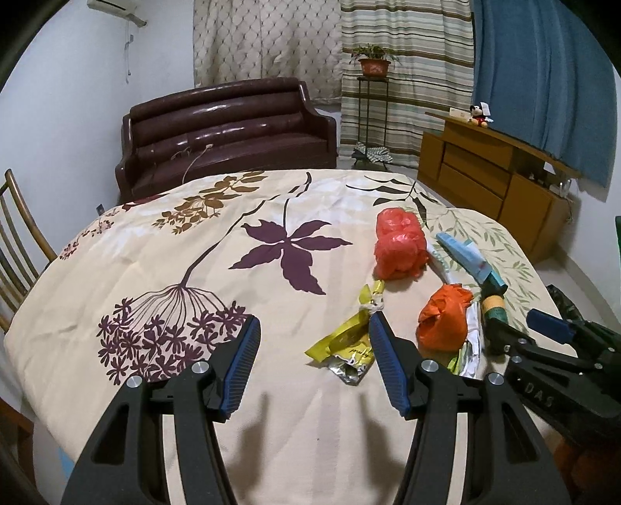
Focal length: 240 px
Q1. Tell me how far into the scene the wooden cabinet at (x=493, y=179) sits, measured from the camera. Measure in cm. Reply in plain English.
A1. The range from the camera to the wooden cabinet at (x=493, y=179) is 117.3 centimetres.

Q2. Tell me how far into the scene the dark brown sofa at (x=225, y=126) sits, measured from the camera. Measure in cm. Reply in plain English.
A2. The range from the camera to the dark brown sofa at (x=225, y=126) is 193.0 centimetres.

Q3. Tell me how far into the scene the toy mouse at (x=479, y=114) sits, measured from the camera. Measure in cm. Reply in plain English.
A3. The range from the camera to the toy mouse at (x=479, y=114) is 123.6 centimetres.

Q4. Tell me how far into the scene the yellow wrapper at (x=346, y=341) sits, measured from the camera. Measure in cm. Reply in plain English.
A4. The range from the camera to the yellow wrapper at (x=346, y=341) is 15.5 centimetres.

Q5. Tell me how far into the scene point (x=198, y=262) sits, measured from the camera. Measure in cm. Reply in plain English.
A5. The range from the camera to point (x=198, y=262) is 23.9 centimetres.

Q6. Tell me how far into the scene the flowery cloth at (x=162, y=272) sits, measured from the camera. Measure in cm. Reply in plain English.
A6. The range from the camera to the flowery cloth at (x=162, y=272) is 22.6 centimetres.

